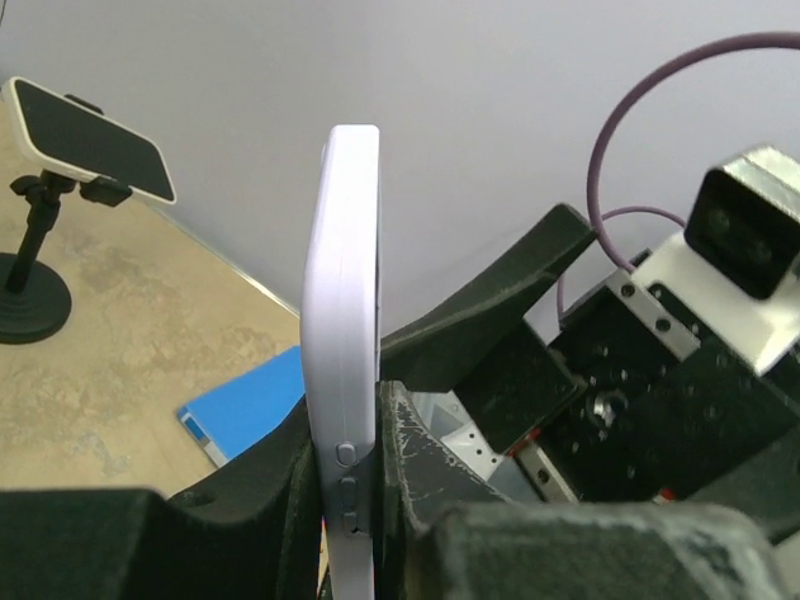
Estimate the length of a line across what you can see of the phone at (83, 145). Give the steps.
Physical size ≈ 14.7 cm
Endpoints: (10, 112), (173, 186)
Size in the image = sqrt((173 - 10)^2 + (186 - 112)^2) = 179 px
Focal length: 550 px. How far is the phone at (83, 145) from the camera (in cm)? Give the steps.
Distance from the camera = focal length * physical size / size in the image = 550 * 14.7 / 179 = 45.2 cm
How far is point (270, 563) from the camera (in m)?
0.06
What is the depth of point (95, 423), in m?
0.54
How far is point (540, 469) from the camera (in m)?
0.23
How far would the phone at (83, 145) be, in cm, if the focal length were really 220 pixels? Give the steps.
Distance from the camera = focal length * physical size / size in the image = 220 * 14.7 / 179 = 18.1 cm
